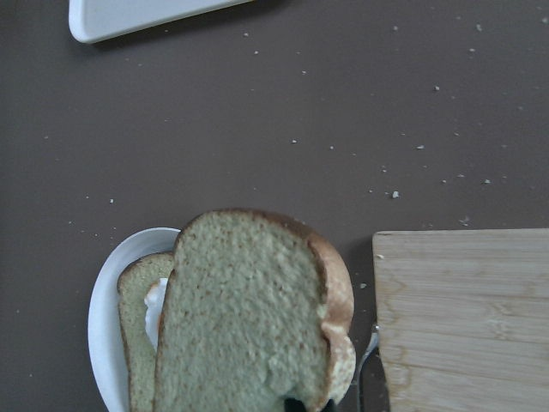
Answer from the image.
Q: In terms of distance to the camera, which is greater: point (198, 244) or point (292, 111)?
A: Point (292, 111).
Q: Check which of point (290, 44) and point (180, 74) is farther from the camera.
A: Point (180, 74).
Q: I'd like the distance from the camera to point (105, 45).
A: 17.1 inches.
